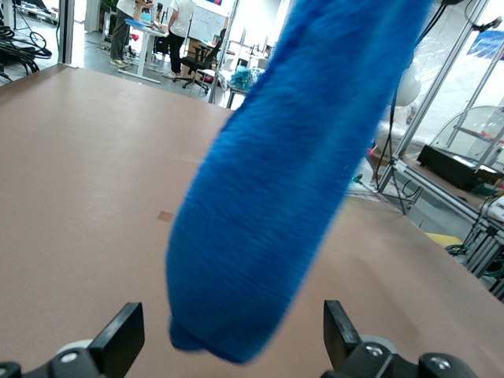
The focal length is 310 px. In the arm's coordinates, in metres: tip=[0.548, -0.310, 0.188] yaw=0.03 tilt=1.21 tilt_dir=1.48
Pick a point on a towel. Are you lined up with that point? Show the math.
Towel: pixel (276, 198)
Spot straight below the gripper: (235, 307)
Error right in the image ~ -0.002 m
Error up in the image ~ -0.009 m (measured in the arm's xy plane; from this camera angle, the point appears above the landing spot)
Image right, in the arm's axes = (cos(yaw), sin(yaw)) = (cos(0.03), sin(0.03)) = (1.000, 0.030)
Image up, in the arm's axes = (-sin(yaw), cos(yaw)) = (-0.030, 1.000)
Move = error right * image right + error up * image up = -0.002 * (1.000, 0.030) + (-0.009) * (-0.030, 1.000) = (-0.002, -0.009) m
Goal = tip + move = (0.548, -0.310) + (-0.002, -0.009) = (0.546, -0.319) m
Distance to move = sqrt((-0.002)**2 + (-0.009)**2) = 0.009 m
Lined up (within 0.02 m)? 0.009 < 0.02, so yes
